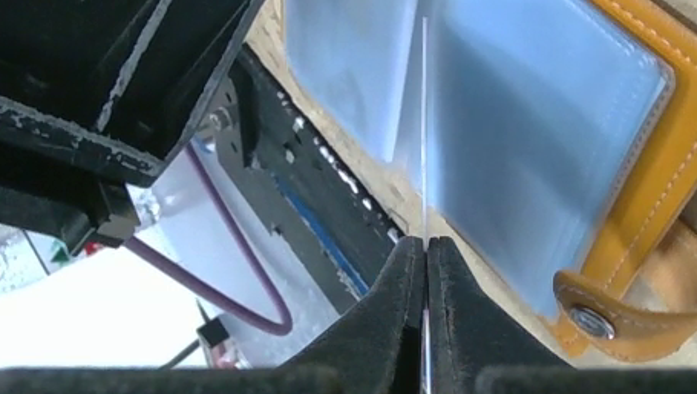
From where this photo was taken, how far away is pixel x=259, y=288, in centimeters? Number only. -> 51.3
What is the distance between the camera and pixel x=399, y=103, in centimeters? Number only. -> 19.0
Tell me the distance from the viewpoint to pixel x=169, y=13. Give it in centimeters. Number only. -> 17.7
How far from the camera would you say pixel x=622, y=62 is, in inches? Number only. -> 4.5
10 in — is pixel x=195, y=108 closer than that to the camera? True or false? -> true
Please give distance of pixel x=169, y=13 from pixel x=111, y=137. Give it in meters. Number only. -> 0.035
